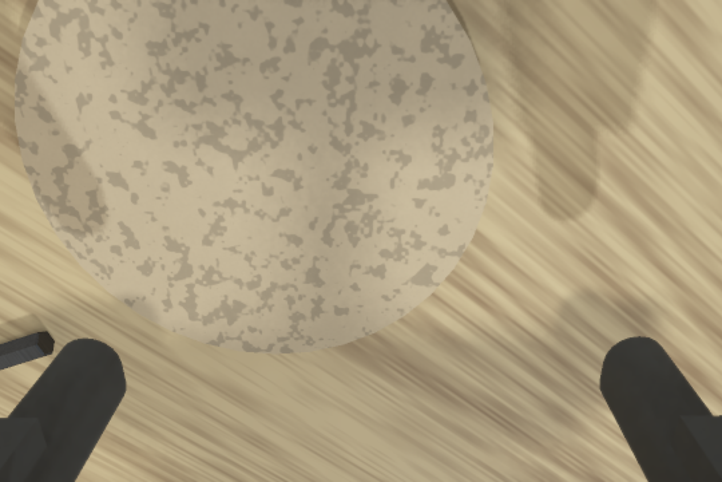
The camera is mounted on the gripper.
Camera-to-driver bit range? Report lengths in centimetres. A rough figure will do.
The depth is 15cm.
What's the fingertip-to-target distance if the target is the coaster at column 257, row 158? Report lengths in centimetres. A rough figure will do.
Estimated at 5cm.
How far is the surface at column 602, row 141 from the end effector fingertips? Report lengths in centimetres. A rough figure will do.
About 7cm from the surface at column 602, row 141.
